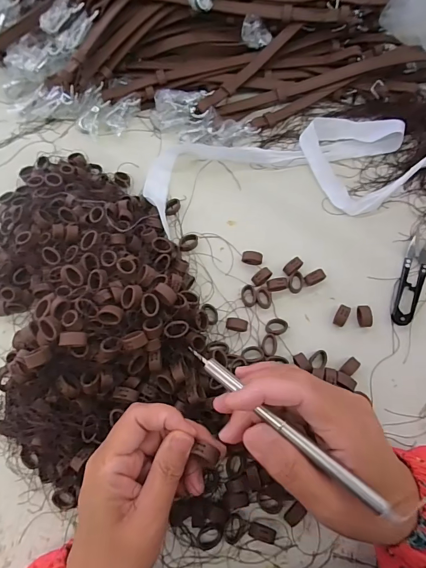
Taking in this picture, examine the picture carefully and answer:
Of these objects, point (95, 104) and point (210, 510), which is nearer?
point (210, 510)

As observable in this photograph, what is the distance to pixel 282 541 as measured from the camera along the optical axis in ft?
0.947

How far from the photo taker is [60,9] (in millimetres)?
423

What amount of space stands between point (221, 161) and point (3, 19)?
0.336 metres

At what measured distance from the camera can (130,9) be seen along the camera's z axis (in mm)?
429

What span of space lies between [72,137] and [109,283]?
24.3cm

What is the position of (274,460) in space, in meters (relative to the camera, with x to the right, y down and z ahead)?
(0.035, 0.100, 0.203)

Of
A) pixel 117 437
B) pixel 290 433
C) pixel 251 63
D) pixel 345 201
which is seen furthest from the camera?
pixel 251 63

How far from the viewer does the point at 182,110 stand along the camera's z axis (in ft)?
1.419

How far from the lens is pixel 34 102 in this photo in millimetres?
453

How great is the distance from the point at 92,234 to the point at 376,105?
360 mm

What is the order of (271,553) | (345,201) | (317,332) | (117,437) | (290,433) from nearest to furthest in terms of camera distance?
1. (290,433)
2. (117,437)
3. (271,553)
4. (317,332)
5. (345,201)

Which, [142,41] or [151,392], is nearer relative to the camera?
[151,392]

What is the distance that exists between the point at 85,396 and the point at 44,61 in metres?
0.409

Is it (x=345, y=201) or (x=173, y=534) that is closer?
(x=173, y=534)

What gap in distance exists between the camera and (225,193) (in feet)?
1.342

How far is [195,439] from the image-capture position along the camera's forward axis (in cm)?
24.5

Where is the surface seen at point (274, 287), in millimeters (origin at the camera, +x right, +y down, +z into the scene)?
(62, 3, 358)

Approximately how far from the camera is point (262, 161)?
16.44 inches

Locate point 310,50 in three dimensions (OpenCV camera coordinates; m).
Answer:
(0.121, -0.290, 0.445)

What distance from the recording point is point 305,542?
0.288 m

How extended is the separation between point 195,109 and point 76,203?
0.185 metres

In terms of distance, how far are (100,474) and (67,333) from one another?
110 millimetres
